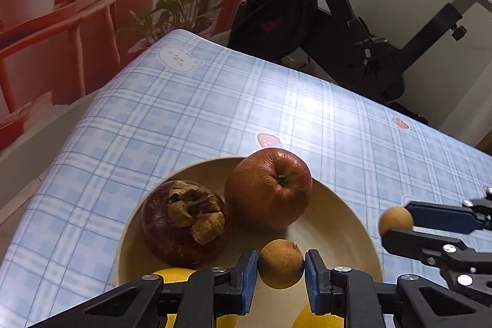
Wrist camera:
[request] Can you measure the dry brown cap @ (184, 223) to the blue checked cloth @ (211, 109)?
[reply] 17.8 centimeters
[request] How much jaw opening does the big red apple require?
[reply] 6.2 centimeters
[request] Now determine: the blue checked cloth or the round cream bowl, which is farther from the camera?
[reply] The blue checked cloth
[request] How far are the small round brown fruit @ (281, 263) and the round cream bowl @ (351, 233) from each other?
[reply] 12.0 centimeters
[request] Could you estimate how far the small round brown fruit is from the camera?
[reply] 14.0 centimeters
